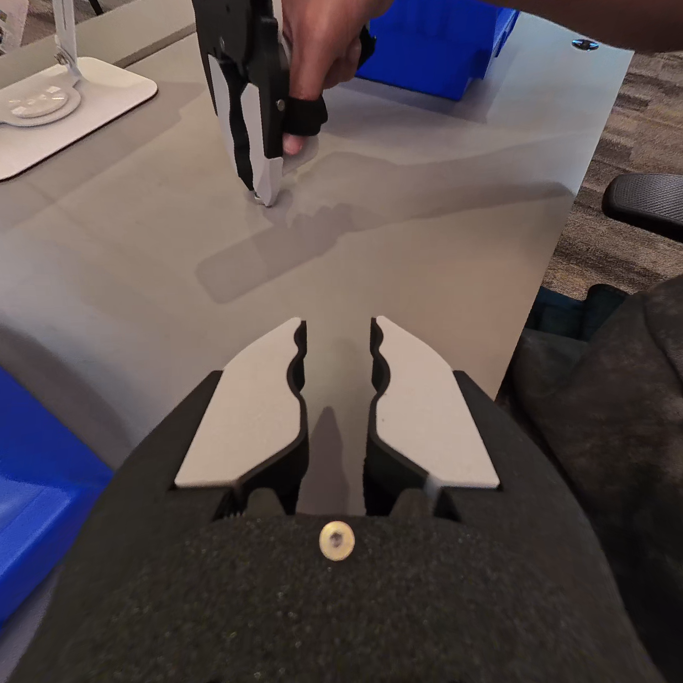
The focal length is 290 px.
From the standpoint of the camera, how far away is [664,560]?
139 millimetres

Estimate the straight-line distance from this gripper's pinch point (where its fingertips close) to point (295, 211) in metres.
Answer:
0.172

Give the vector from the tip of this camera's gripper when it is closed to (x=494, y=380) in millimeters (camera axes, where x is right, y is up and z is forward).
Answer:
(105, -36, 51)

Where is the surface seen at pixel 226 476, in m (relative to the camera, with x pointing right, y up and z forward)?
(-0.025, -0.030, 0.063)

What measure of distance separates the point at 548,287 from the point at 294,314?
1210mm

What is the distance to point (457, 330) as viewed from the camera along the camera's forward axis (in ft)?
0.694

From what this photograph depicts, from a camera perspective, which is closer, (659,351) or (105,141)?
(659,351)

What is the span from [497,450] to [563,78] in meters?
0.534

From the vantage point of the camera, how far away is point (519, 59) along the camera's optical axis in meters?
0.391

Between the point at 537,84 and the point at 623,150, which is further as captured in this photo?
the point at 623,150

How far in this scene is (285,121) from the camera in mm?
203

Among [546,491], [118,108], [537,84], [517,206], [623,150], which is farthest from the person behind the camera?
[623,150]

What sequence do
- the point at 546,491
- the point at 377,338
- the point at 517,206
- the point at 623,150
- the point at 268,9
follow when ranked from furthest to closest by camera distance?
1. the point at 623,150
2. the point at 517,206
3. the point at 268,9
4. the point at 377,338
5. the point at 546,491

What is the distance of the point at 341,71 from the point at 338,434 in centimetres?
26.9

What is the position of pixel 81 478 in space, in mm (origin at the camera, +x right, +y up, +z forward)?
(-117, -62, 129)

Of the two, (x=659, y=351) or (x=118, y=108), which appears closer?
(x=659, y=351)

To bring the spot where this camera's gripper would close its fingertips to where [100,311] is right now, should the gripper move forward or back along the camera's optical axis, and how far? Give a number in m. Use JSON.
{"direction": "forward", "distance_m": 0.077}

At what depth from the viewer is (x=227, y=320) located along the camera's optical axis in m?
0.216

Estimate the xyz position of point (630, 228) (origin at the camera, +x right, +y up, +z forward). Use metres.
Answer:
(1.230, 0.483, 1.221)

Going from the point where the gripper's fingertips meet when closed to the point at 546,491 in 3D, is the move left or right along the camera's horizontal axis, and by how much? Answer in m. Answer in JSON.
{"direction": "right", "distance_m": 0.044}

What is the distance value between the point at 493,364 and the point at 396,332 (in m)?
0.123

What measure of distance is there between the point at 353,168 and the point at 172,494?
31.8 cm

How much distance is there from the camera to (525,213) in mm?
263

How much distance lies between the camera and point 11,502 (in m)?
0.163

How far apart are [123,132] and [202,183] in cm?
13.9

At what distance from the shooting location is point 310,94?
19.7 cm

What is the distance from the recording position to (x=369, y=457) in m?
0.079
